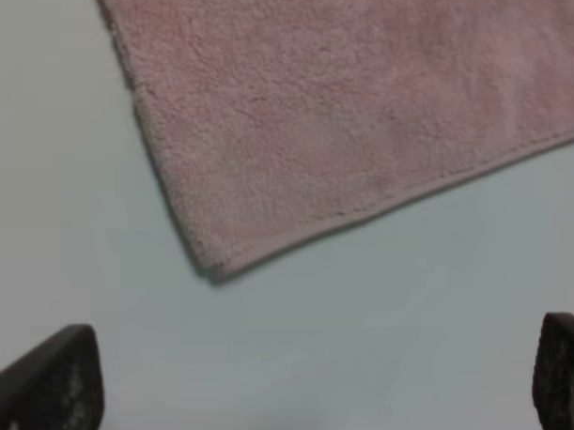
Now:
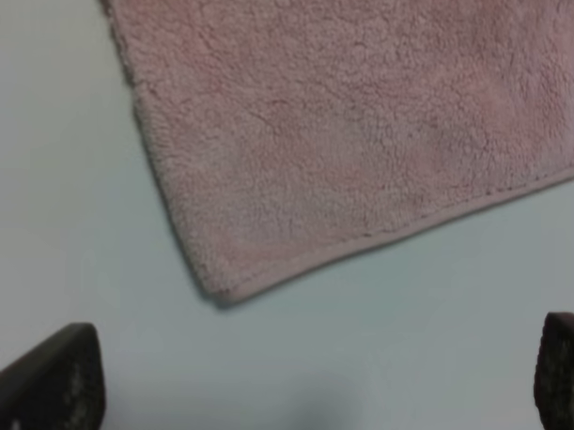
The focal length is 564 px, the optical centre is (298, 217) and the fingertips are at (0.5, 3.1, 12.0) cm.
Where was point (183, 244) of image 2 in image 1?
[181, 225]
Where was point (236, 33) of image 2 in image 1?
[220, 41]
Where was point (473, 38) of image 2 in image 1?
[420, 43]
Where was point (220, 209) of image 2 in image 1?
[212, 192]
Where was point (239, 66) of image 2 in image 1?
[223, 69]
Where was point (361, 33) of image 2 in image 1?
[325, 40]
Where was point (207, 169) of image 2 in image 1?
[199, 158]
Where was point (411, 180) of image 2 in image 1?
[376, 165]
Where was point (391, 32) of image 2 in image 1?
[351, 39]
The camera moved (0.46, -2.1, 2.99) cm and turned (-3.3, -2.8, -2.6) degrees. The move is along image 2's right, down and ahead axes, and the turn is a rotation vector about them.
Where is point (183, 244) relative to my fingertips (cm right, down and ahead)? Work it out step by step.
In image 1: (181, 225)
Lens distortion: small
Corrected for the turn = (181, 225) rotated by (3.3, 2.8, 2.6) degrees = (210, 188)
Disparity in y = 188 - 244 = -56 px
Pixels from centre = 188 - 217 = -29 px
Depth = (focal length * move down - pixels from centre * move ahead) / disparity = (564 * (-2.1) - (-29) * 2.99) / (-56) = (-1184.4 - (-86.71)) / (-56) = -1097.69 / (-56) = 19.6 cm
Right of the camera = (x - centre x) * depth / focal length = (183 - 298) * 19.6 / 564 = -4.0 cm
Down from the camera = (y - centre y) * depth / focal length = (244 - 217) * 19.6 / 564 = 0.9 cm
Offset = (right, down, depth) - fingertips = (-4.0, 0.9, 19.6) - (0.5, 3.1, 12.0) = (-4.5, -2.2, 7.6) cm
Between the fingers? no
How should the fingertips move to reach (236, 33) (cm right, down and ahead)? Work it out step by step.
In image 1: (220, 41)
Lens distortion: small
Corrected for the turn = (220, 41) rotated by (3.3, 2.8, 2.6) degrees = (256, 3)
Disparity in y = 3 - 33 = -30 px
Pixels from centre = 3 - 217 = -214 px
Depth = (focal length * move down - pixels from centre * move ahead) / disparity = (564 * (-2.1) - (-214) * 2.99) / (-30) = (-1184.4 - (-639.86)) / (-30) = -544.54 / (-30) = 18.2 cm
Right of the camera = (x - centre x) * depth / focal length = (236 - 298) * 18.2 / 564 = -2.0 cm
Down from the camera = (y - centre y) * depth / focal length = (33 - 217) * 18.2 / 564 = -5.9 cm
Offset = (right, down, depth) - fingertips = (-2.0, -5.9, 18.2) - (0.5, 3.1, 12.0) = (-2.5, -9.0, 6.2) cm
Between the fingers? no
